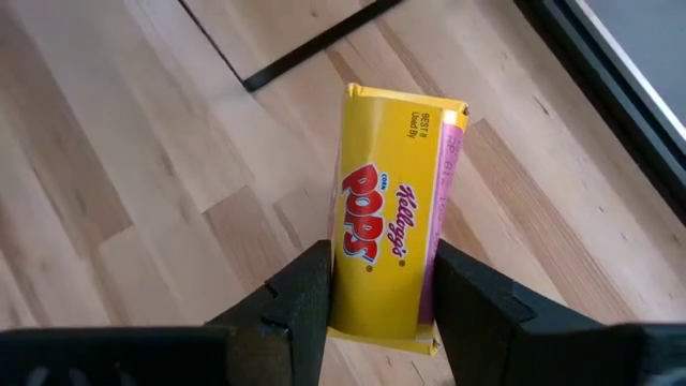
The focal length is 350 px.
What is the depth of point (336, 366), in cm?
22.9
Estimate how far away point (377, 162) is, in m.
0.094
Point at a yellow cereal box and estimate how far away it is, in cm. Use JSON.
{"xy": [403, 128], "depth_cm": 9.5}
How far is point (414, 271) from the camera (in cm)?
9.1
